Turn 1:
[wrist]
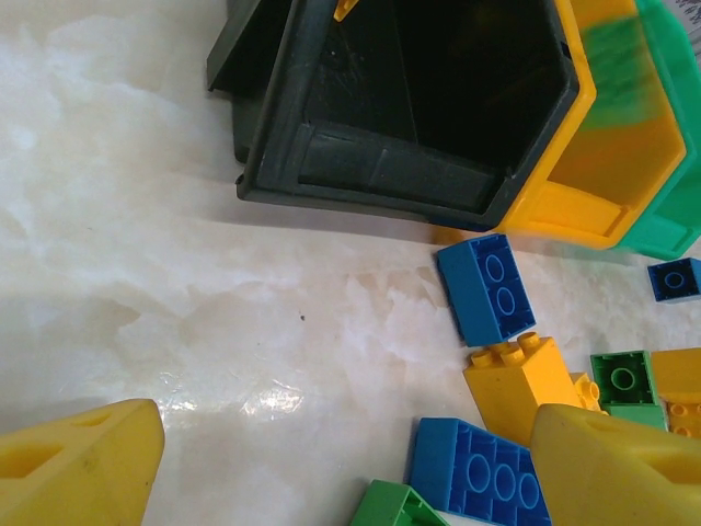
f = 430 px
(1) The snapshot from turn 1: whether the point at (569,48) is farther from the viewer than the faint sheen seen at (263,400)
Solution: yes
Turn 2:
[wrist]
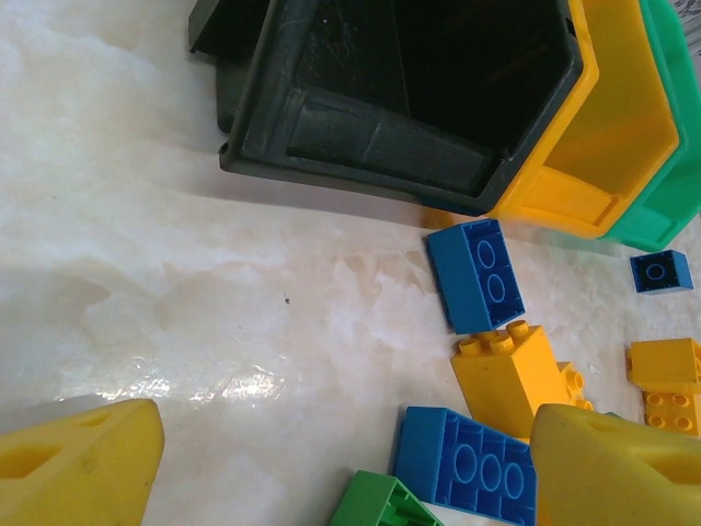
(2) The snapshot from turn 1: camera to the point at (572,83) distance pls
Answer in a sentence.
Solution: The camera depth at the point at (572,83) is 6 inches.
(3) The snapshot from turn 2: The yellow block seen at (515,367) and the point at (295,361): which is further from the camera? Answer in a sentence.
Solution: Of the yellow block seen at (515,367) and the point at (295,361), the more distant from the viewpoint is the yellow block seen at (515,367).
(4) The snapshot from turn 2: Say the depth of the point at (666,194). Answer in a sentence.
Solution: The camera sees the point at (666,194) at a depth of 13 inches.
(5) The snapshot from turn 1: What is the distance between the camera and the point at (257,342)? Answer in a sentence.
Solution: Looking through the camera, the point at (257,342) is about 6 inches away.
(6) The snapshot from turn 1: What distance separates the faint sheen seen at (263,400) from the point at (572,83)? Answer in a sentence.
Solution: From the faint sheen seen at (263,400) to the point at (572,83) it is 6 inches.
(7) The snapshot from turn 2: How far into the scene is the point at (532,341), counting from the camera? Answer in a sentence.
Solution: The estimated depth of the point at (532,341) from the camera is 7 inches.
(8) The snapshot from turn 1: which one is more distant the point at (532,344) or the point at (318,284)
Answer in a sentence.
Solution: Comparing the point at (318,284) and the point at (532,344), the more distant object is the point at (532,344).
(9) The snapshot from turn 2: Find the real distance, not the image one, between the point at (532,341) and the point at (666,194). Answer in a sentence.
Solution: A straight line from the point at (532,341) to the point at (666,194) would be 9 inches long.
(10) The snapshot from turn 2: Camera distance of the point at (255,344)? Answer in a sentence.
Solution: The camera is separated from the point at (255,344) by 5 inches.
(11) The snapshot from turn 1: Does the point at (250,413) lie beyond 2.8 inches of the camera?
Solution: yes
